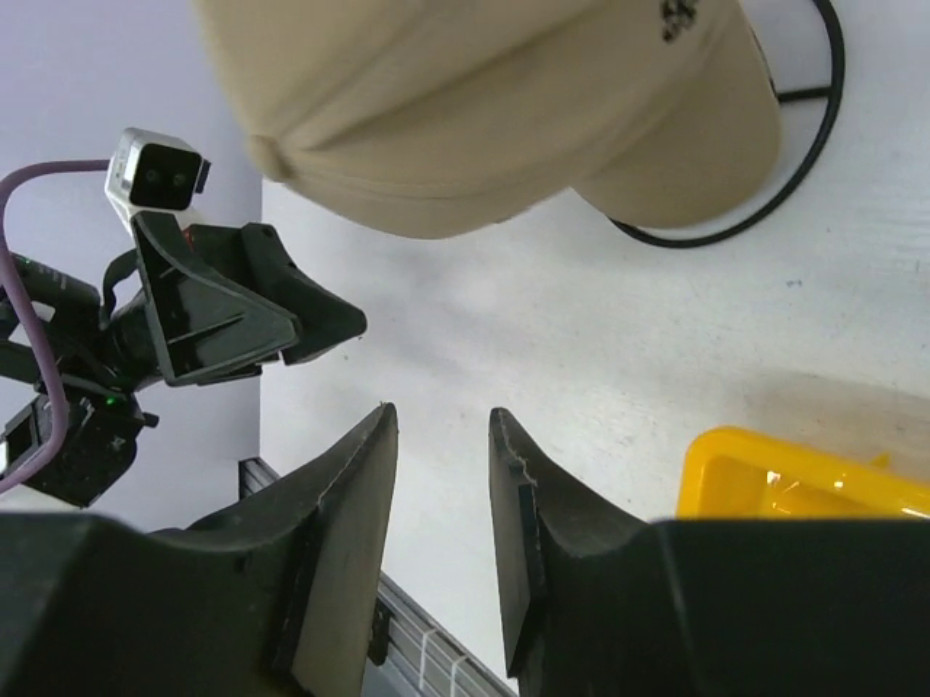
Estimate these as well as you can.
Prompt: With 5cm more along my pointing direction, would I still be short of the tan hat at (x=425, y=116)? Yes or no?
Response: yes

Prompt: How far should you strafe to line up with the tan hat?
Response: Centering the tool tip on the tan hat calls for a sideways translation of 0.5cm to the left.

